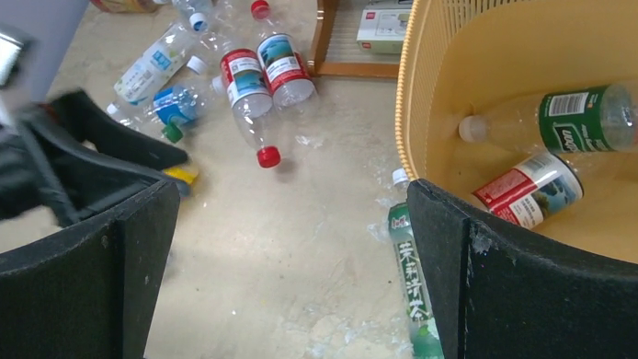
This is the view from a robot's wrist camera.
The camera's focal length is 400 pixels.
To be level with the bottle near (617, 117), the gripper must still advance 149 mm.
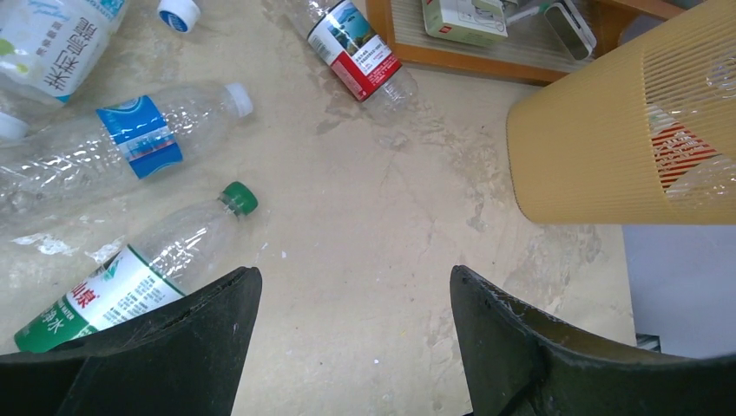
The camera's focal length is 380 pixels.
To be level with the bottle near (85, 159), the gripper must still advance 163 mm.
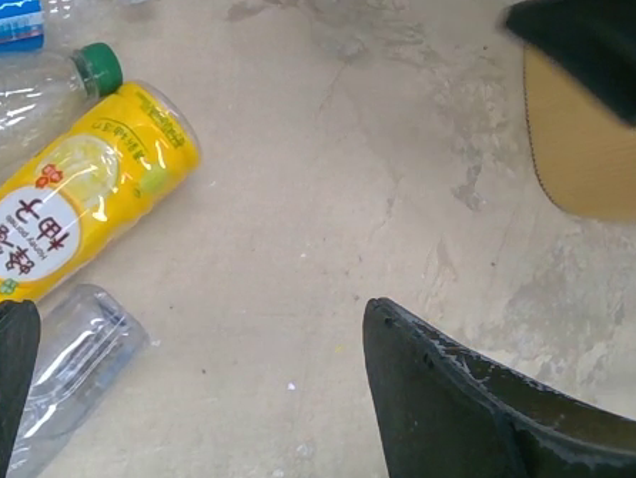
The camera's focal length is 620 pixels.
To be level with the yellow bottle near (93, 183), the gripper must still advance 151 mm.
